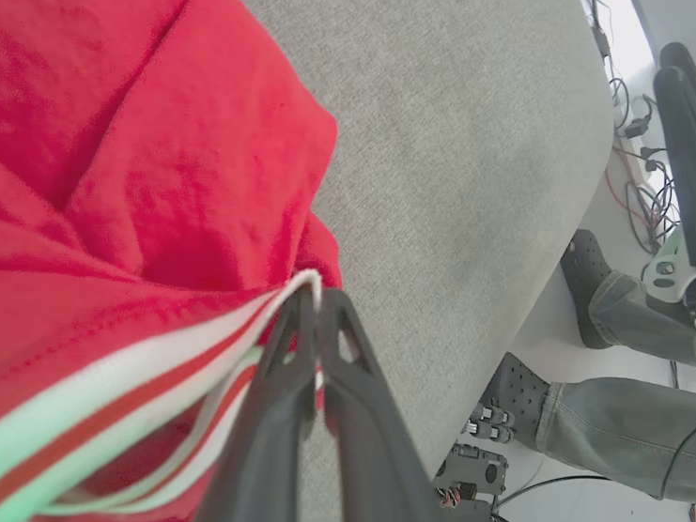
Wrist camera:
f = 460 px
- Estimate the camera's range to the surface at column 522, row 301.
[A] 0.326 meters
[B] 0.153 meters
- A
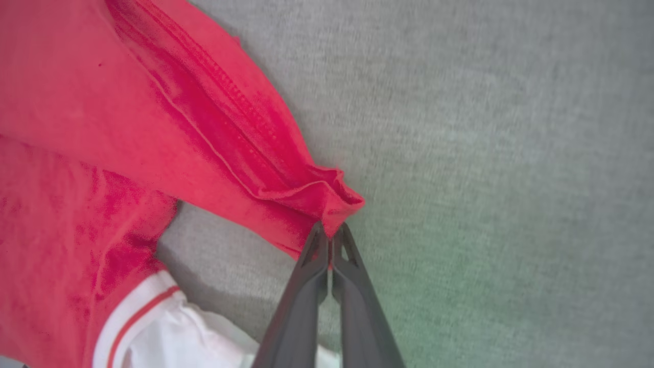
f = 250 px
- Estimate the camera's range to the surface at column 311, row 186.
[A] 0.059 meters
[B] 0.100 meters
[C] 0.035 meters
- B
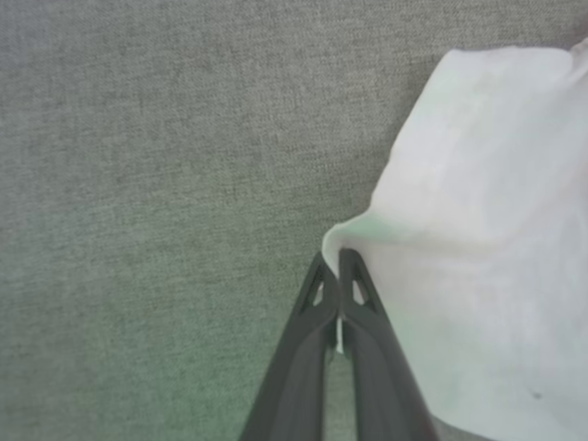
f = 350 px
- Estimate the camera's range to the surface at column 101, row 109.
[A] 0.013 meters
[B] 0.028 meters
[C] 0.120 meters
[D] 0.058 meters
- C
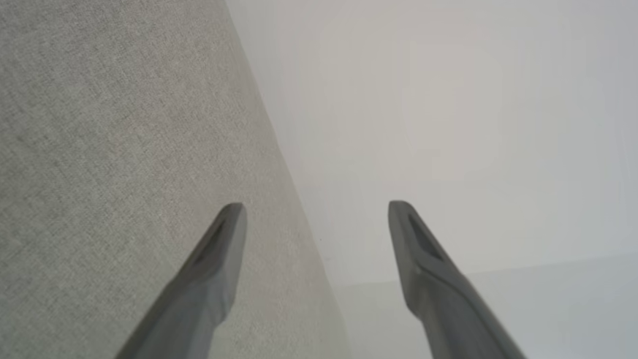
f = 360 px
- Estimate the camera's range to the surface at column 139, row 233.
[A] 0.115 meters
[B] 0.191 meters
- B
